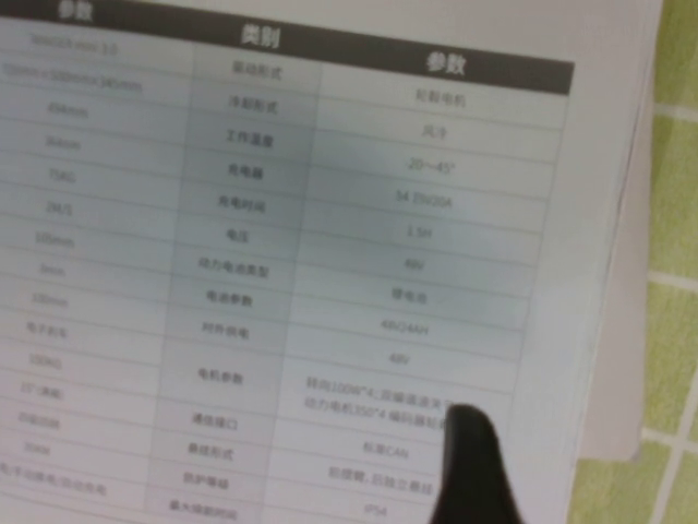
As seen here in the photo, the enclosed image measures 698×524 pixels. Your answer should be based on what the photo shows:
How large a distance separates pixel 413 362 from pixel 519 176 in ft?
0.180

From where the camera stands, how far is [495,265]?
0.169 meters

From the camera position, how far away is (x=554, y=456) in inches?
6.90

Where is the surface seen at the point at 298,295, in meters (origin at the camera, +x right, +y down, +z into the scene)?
(-0.013, 0.005, 0.174)

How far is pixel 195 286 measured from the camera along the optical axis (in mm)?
174

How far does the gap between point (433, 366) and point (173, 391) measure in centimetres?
7.0

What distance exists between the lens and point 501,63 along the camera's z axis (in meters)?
0.165

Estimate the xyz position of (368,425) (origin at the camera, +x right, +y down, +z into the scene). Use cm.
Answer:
(0.6, 4.0, 17.7)

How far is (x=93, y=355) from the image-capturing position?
0.180m

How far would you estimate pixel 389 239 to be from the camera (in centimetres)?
17.1

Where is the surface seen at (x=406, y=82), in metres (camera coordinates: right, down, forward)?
(0.015, -0.049, 0.167)

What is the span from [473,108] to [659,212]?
5.6 cm

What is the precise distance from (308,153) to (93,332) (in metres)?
0.075

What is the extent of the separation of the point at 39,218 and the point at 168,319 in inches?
1.76

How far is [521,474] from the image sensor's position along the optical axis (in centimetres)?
17.6

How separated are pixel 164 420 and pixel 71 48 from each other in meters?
0.102

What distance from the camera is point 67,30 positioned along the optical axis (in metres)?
0.176

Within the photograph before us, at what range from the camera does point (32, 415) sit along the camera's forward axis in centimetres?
18.3
